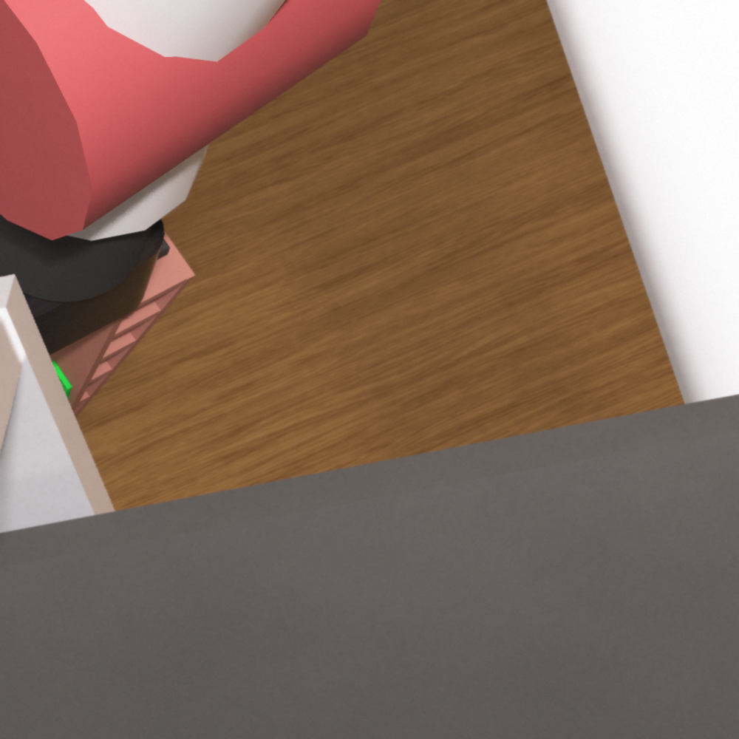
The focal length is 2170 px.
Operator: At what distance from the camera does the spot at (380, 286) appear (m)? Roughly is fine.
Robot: 2.4 meters
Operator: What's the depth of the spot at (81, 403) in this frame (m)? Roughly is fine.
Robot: 0.8 meters
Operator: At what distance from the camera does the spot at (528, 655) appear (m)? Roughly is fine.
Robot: 0.3 meters
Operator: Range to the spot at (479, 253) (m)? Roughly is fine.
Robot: 2.4 meters
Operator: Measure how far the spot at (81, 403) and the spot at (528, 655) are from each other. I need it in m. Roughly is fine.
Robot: 0.5 meters
